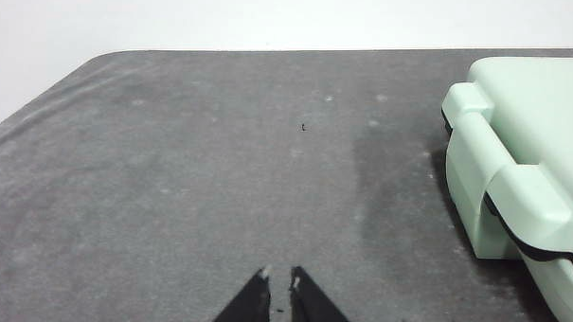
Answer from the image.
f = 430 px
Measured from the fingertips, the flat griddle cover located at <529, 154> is twenty centimetres away.
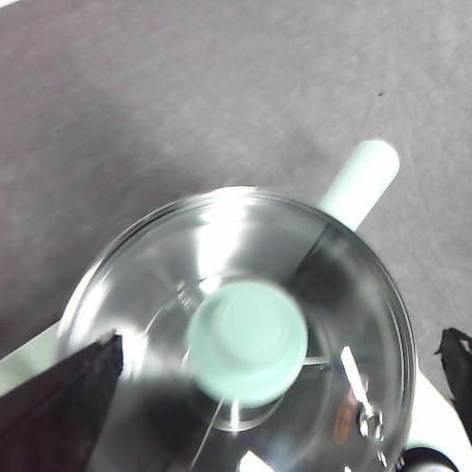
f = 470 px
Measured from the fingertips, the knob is five centimetres away.
